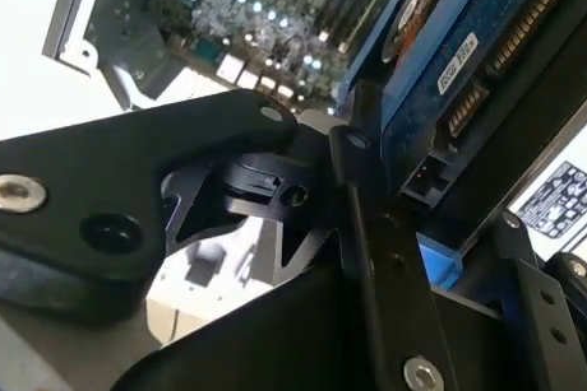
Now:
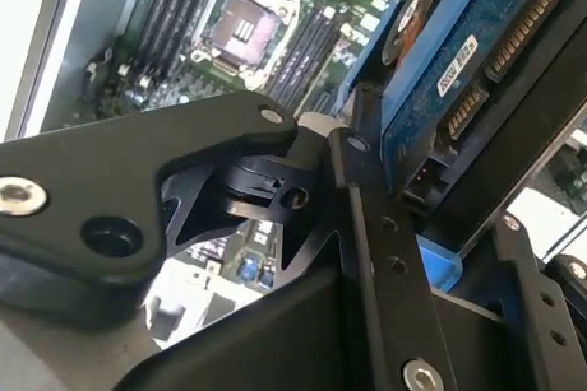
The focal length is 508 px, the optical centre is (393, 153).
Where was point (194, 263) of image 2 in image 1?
hidden
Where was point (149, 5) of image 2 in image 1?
out of view
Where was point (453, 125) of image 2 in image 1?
moved
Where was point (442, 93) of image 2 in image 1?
moved
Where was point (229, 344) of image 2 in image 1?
on the gripper
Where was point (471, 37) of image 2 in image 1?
moved
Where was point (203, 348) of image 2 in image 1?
on the gripper
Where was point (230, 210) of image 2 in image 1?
on the gripper
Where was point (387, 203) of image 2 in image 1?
on the gripper
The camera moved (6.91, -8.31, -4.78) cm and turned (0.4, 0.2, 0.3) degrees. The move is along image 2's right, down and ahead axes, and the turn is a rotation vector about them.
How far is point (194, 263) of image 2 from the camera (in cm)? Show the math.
Match in image 1: hidden, so can't triangulate
Depth ≈ 42.9 cm
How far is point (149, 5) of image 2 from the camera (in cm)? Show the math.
Match in image 1: out of view, so can't triangulate
Depth ≈ 45.9 cm
